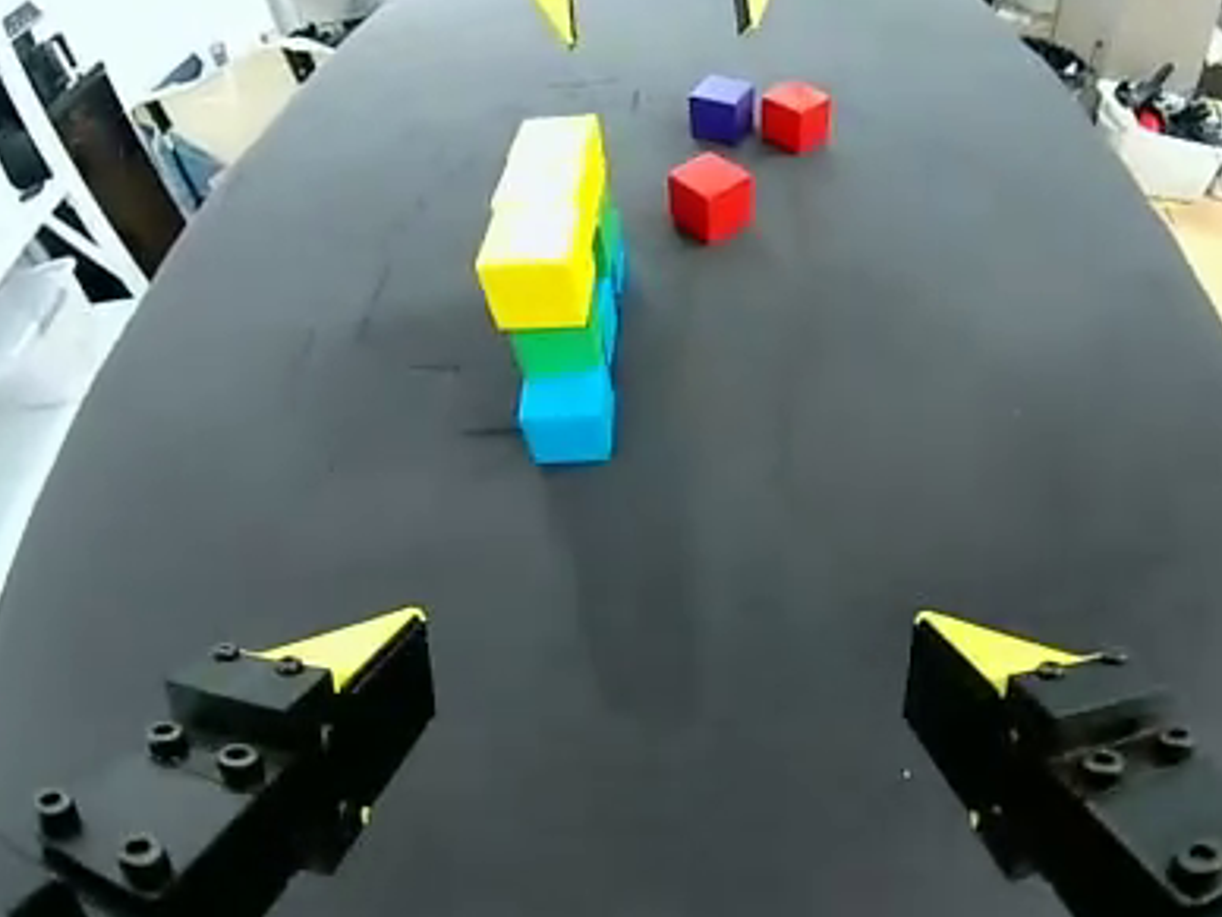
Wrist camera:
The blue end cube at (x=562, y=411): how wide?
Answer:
Looks like 33mm.
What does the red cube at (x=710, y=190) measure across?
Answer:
Close to 41mm.
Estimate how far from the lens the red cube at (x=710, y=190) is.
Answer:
That's 310mm.
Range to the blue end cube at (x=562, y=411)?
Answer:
The blue end cube at (x=562, y=411) sits about 234mm away.
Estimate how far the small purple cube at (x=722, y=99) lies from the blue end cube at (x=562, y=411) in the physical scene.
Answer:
It comes to 230mm.
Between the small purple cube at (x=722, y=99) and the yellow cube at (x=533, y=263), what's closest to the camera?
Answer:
The yellow cube is nearer.
